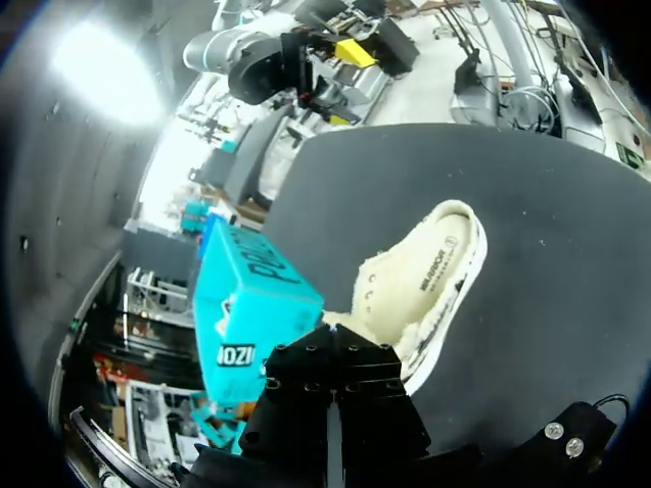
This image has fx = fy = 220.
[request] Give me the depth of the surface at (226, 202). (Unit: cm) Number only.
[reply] 160.7
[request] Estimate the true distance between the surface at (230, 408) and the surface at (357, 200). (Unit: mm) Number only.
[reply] 1529
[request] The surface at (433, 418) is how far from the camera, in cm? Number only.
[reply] 16.8
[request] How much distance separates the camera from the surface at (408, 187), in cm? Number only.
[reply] 30.9
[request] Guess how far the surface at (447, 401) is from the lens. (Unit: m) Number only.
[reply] 0.168
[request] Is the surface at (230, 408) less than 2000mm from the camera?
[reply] yes
